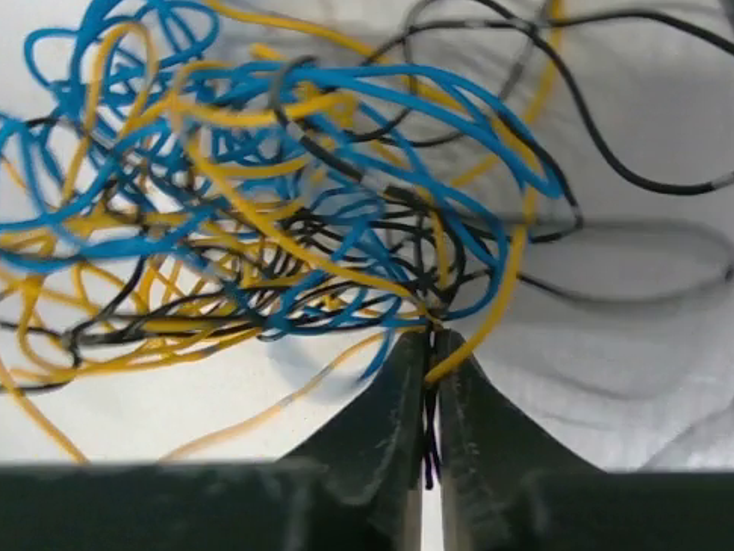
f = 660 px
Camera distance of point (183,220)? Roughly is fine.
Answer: The depth of point (183,220) is 15 centimetres.
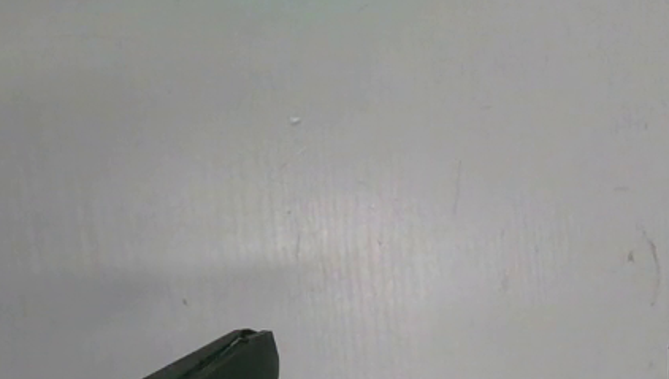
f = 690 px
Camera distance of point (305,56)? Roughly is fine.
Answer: The depth of point (305,56) is 29 centimetres.
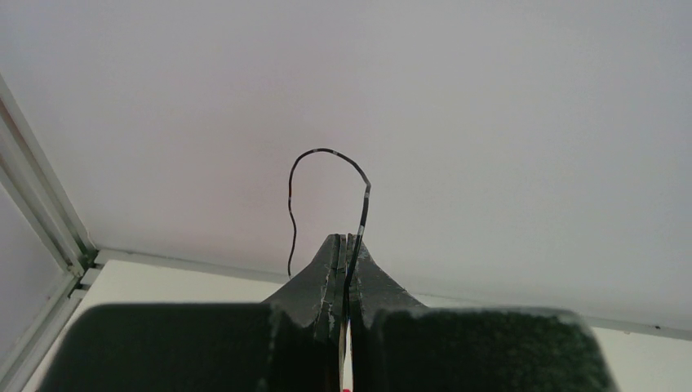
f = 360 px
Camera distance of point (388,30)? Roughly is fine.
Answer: The depth of point (388,30) is 26 centimetres.
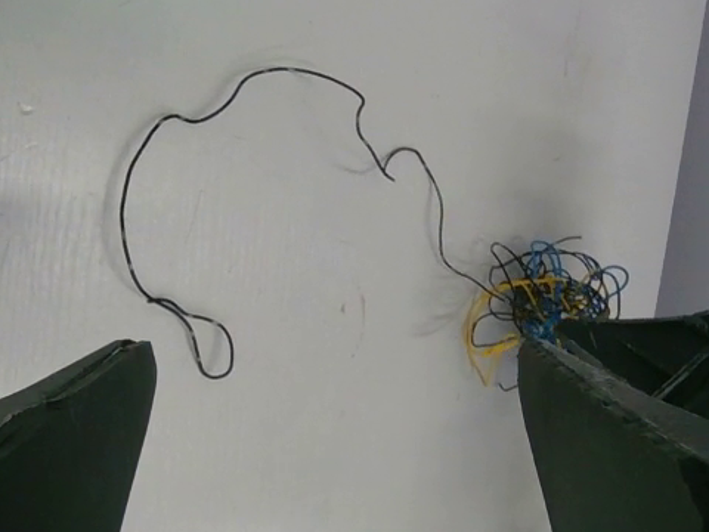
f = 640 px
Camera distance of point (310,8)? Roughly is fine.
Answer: The depth of point (310,8) is 30 centimetres.
